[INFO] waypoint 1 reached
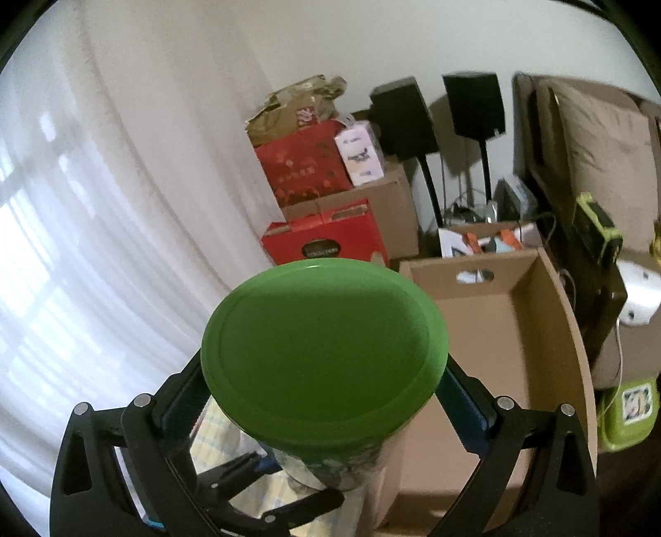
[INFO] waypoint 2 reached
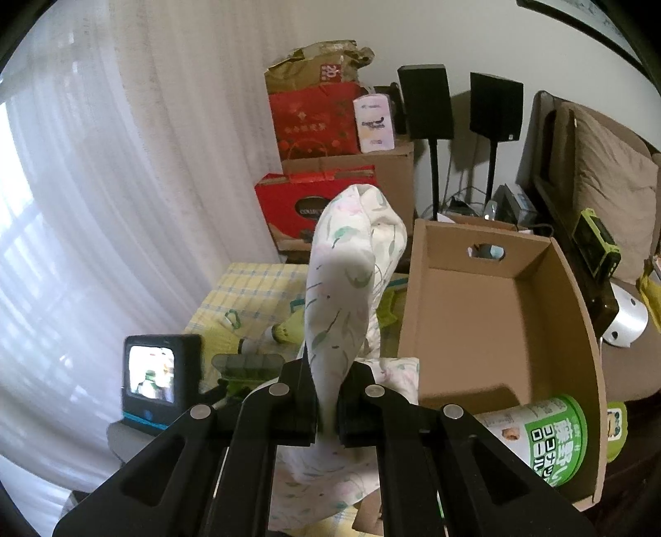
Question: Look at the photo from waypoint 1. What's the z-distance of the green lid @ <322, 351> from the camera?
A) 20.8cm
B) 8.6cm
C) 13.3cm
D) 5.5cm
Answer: B)

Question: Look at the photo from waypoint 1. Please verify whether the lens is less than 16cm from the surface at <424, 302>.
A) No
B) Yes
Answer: B)

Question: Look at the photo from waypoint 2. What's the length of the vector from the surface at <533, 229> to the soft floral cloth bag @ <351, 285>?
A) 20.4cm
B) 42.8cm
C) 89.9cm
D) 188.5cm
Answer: C)

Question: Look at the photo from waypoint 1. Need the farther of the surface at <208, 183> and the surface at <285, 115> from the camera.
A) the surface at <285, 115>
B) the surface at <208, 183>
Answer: A)

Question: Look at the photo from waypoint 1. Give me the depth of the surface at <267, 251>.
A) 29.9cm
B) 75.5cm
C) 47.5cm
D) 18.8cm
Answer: B)

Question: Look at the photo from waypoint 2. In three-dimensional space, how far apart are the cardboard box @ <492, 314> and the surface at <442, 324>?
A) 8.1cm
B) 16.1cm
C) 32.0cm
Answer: A)

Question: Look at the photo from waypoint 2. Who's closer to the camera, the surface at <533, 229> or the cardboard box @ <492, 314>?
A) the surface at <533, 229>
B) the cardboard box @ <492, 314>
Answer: B)

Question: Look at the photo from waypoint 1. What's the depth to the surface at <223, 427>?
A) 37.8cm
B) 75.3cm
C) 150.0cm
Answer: A)

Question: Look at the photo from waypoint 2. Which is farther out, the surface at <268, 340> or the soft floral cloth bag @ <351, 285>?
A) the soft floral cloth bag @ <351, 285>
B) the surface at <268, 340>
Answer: B)

